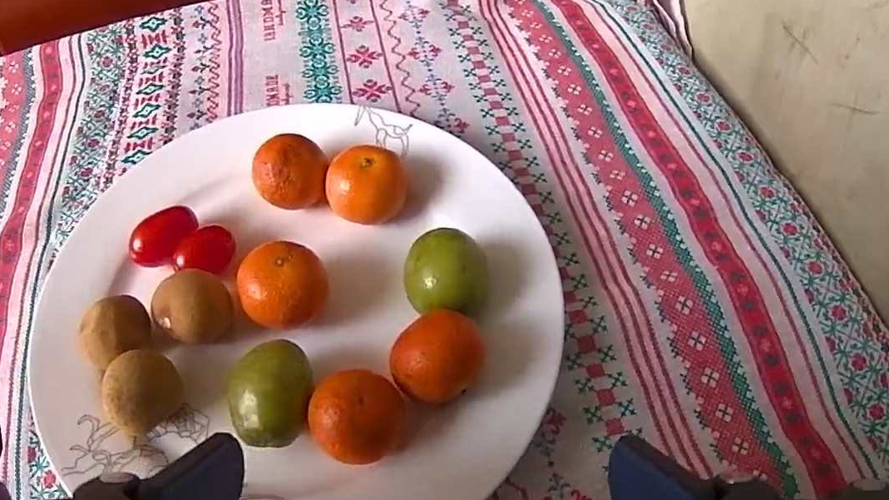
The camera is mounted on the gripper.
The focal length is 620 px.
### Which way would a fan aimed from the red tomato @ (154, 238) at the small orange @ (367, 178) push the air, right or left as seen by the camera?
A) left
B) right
B)

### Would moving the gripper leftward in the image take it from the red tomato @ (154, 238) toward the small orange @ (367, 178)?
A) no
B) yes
A)

